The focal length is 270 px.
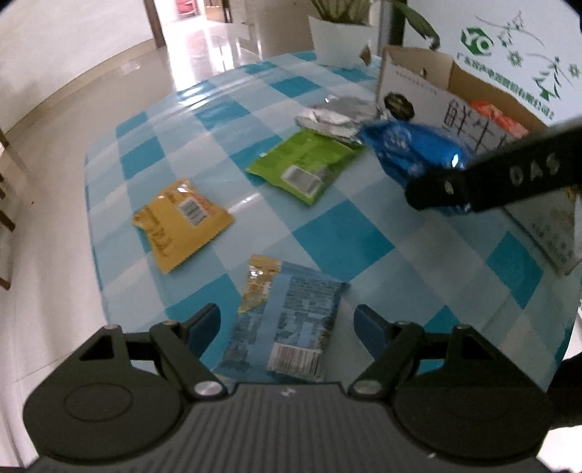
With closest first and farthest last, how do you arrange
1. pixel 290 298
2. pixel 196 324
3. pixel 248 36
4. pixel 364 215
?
1. pixel 196 324
2. pixel 290 298
3. pixel 364 215
4. pixel 248 36

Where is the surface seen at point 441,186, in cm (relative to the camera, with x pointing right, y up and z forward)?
(7.5, 2.8, 11.8)

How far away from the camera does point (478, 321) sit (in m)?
0.152

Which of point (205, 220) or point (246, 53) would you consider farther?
point (246, 53)

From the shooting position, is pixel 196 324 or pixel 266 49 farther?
pixel 266 49

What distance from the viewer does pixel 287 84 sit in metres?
0.334

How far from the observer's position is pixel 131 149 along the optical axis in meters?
0.285

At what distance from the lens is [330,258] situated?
0.616 ft

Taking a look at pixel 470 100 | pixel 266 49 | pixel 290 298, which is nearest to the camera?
pixel 290 298

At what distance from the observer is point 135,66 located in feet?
4.898

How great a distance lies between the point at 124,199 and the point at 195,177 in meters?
0.084

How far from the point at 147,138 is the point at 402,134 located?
0.297m

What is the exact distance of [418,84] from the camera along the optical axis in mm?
214

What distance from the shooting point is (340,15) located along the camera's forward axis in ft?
1.007

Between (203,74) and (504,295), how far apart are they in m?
1.500

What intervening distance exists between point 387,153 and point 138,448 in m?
0.178

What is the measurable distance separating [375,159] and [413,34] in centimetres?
45.7

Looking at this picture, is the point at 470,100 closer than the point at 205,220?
No

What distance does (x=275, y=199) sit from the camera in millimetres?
221

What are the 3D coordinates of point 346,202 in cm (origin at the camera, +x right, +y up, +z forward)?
(4.6, 3.3, 21.4)

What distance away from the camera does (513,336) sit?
0.466 feet

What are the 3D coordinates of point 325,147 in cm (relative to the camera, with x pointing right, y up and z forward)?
(3.2, 8.6, 23.1)

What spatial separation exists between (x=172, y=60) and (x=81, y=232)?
1.471 metres
